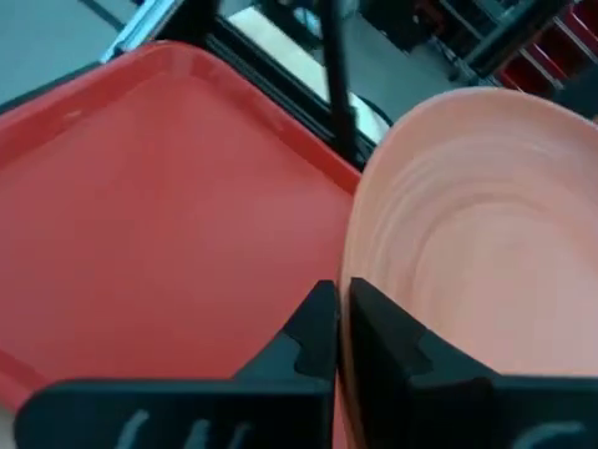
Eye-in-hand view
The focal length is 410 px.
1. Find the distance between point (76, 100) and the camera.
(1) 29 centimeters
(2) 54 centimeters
1
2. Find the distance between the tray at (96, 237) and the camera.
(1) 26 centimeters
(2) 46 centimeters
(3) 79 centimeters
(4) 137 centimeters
1
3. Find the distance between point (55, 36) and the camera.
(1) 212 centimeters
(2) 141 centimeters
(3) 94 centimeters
2
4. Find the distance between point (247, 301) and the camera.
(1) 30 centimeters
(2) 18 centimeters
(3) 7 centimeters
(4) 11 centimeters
1
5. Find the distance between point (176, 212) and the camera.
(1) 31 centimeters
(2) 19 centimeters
1
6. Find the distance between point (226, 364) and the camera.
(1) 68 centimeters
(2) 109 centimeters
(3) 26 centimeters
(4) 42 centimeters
3
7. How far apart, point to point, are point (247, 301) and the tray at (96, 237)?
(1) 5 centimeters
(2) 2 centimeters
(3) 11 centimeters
3
